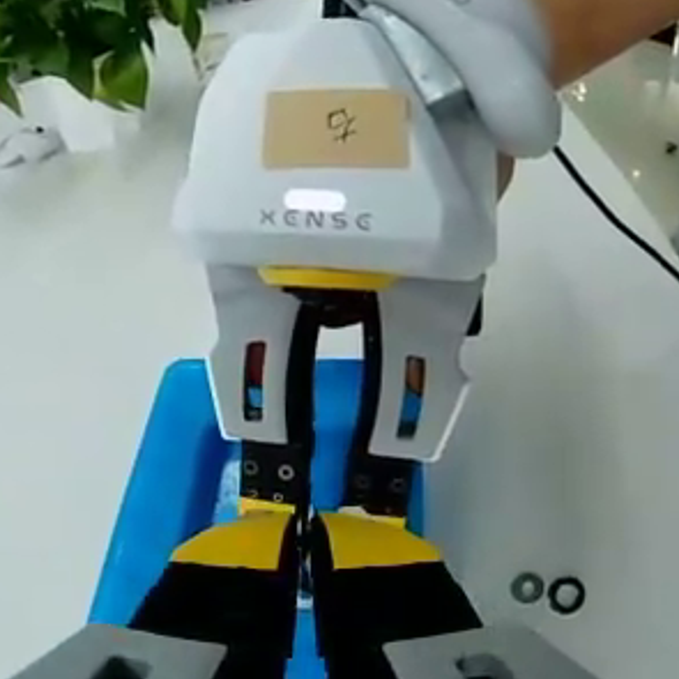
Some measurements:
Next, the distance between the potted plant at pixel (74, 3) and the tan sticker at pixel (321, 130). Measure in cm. 47.5cm
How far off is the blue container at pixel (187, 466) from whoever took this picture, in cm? 23.2cm
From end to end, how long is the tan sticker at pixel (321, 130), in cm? 2.6cm
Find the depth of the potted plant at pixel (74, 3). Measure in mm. 395mm
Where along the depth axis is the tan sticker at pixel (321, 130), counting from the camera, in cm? 8.5cm
